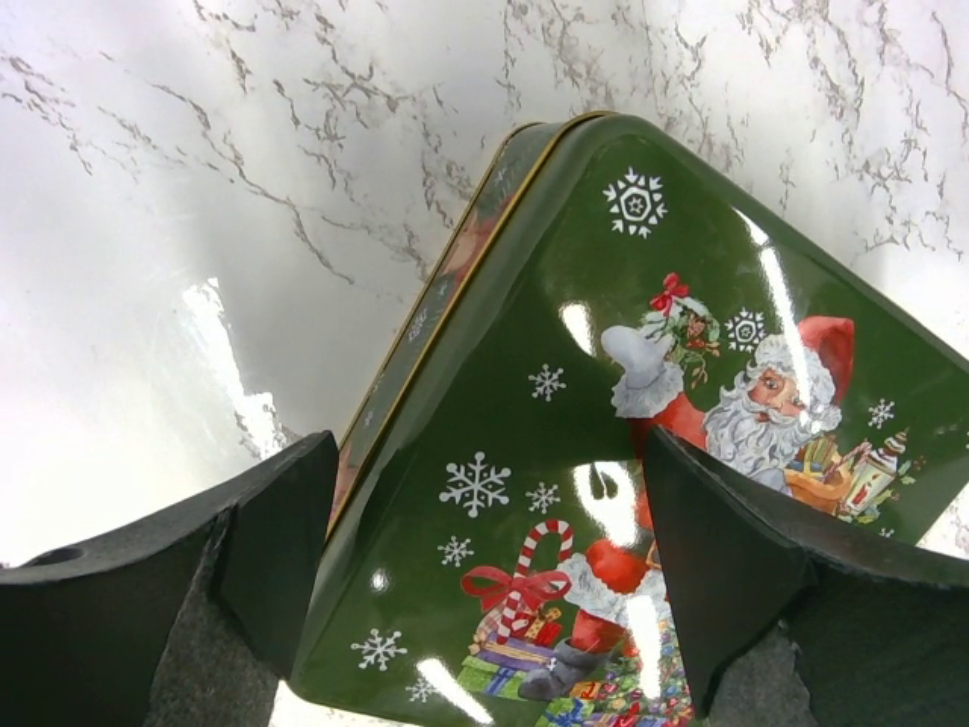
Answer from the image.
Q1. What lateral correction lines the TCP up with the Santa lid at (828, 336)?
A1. right by 3.5 inches

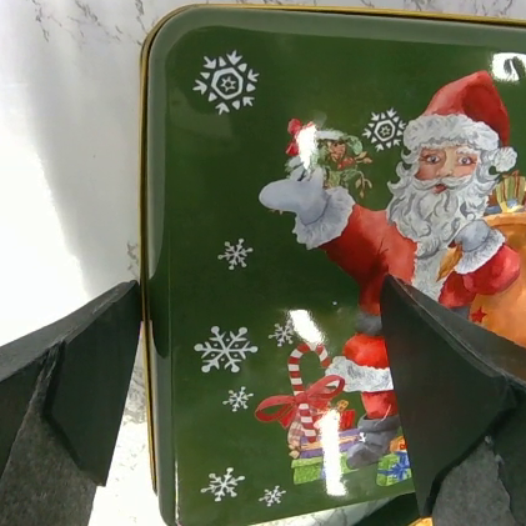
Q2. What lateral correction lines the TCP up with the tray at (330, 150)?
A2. right by 0.8 inches

